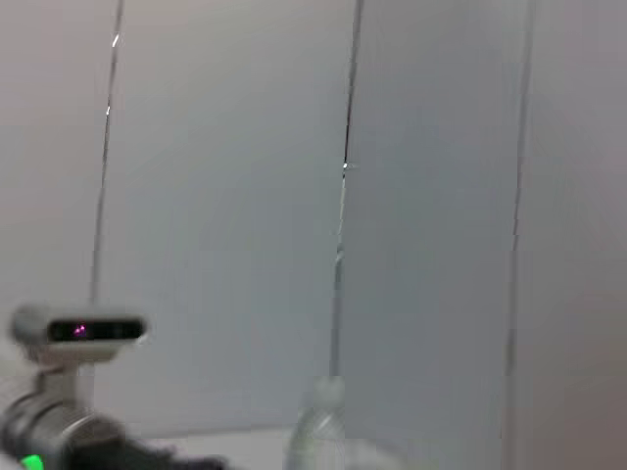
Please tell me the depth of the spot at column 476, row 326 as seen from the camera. Approx. 74.5 centimeters.
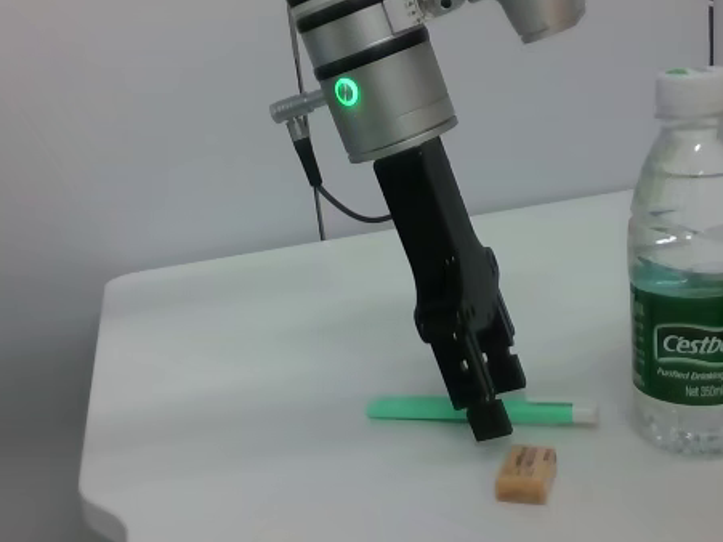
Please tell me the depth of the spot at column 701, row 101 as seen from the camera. Approx. 41.3 centimeters.
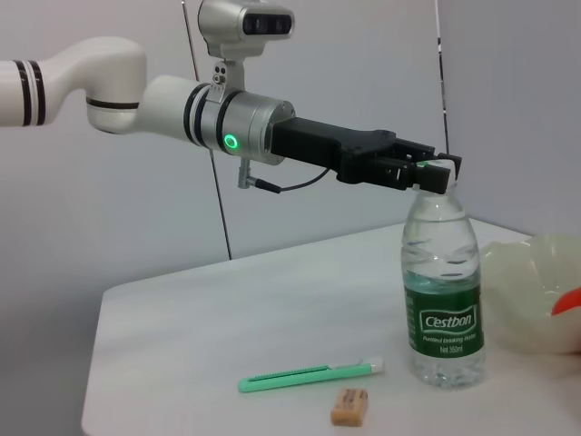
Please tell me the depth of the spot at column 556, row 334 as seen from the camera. Approx. 44.6 centimeters.
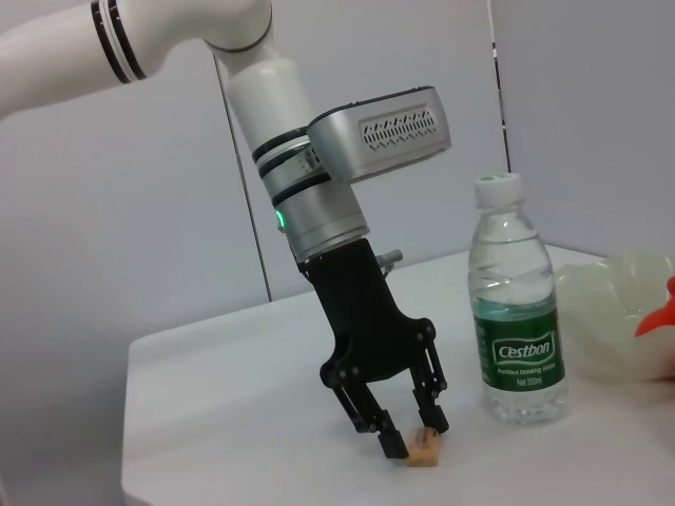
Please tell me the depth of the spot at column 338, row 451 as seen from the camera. Approx. 47.5 centimeters.
